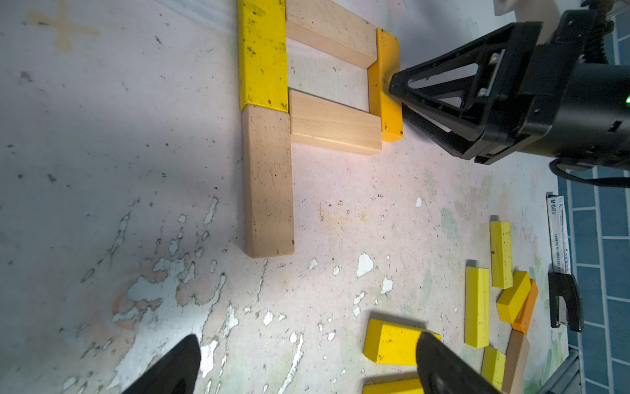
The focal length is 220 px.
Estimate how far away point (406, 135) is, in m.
0.232
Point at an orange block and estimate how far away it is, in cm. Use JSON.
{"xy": [521, 323], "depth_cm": 33.5}
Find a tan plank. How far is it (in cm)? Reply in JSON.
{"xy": [270, 238], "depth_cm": 13.7}
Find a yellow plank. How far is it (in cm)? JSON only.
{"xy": [499, 227], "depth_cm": 31.3}
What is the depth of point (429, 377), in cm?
8.2
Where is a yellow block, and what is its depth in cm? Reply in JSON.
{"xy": [261, 14], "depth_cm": 14.3}
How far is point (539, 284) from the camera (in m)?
0.423
